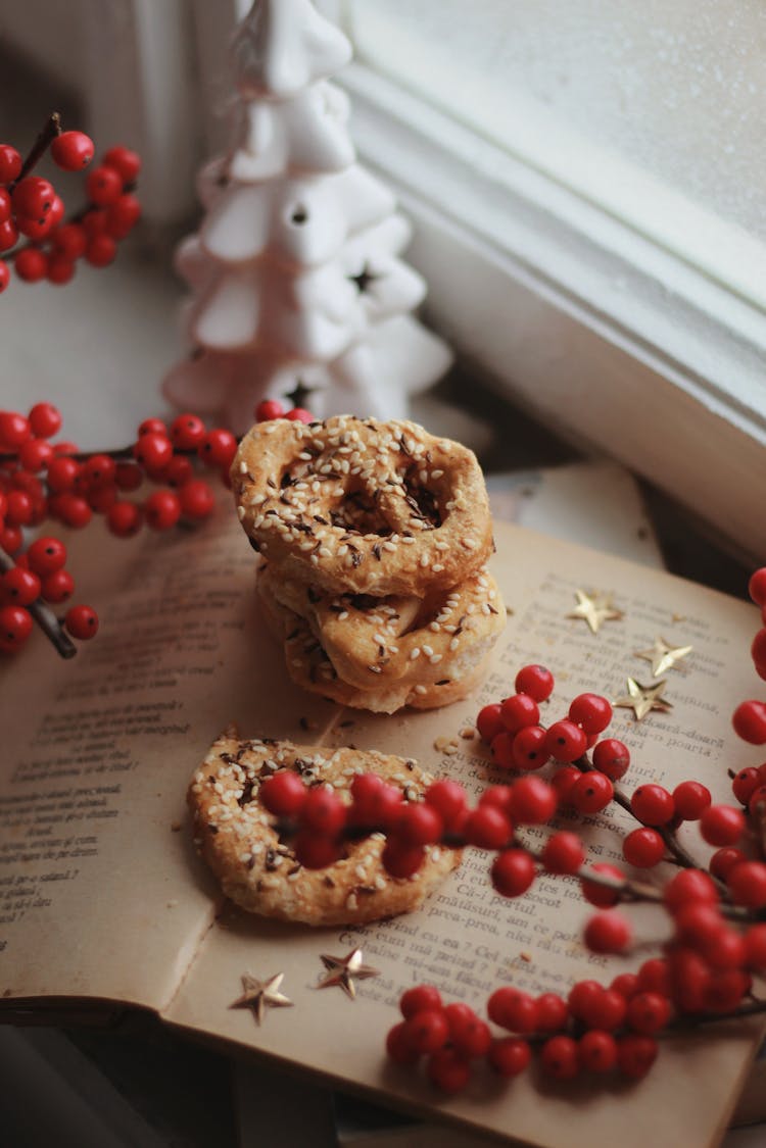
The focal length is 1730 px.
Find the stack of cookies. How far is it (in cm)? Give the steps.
Location: (372, 558)
Edges: (301, 422), (445, 703)
Apparent span = √((445 − 301)² + (703 − 422)²) = 316 px
Real span ≈ 8.7 cm
Distance from the camera = focal length × real span / apparent span = 1730 × 8.7 / 316 = 47.6 cm
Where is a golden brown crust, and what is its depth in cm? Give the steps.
Location: (276, 863)
Edges: (188, 790), (430, 891)
Apparent span = √((430 − 188)² + (891 − 790)²) = 262 px
Real span ≈ 6.9 cm
Distance from the camera = focal length × real span / apparent span = 1730 × 6.9 / 262 = 45.6 cm
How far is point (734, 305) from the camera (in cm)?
53.8
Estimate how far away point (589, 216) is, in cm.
57.1
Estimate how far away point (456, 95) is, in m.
0.60
